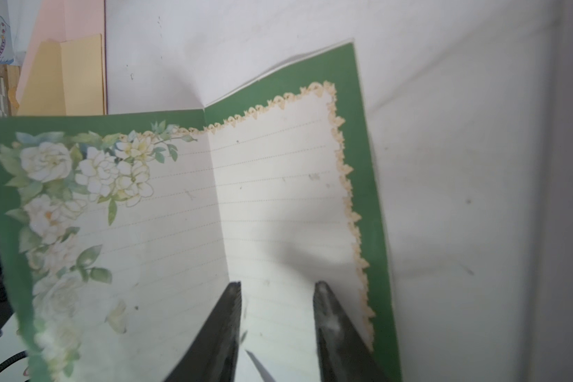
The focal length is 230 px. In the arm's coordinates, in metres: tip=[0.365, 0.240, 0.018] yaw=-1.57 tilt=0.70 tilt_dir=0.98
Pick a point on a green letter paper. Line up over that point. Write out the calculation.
Green letter paper: pixel (275, 188)
Where the gripper would land: (293, 284)
Offset right in the image ≈ -0.010 m
Offset up in the image ≈ 0.040 m
Image right, in the arm's axes = (cos(yaw), sin(yaw)) = (cos(-1.57), sin(-1.57)) = (0.001, -1.000)
Image up, in the arm's axes = (-sin(yaw), cos(yaw)) = (1.000, 0.001)
Move = offset right × image right + offset up × image up = -0.010 × (0.001, -1.000) + 0.040 × (1.000, 0.001) = (0.040, 0.010) m
Goal = tip + move = (0.365, 0.240) + (0.040, 0.010) = (0.405, 0.250) m
Length of the move = √(0.040² + 0.010²) = 0.041 m
Already lined up (within 0.02 m)? 0.041 ≥ 0.02, so no
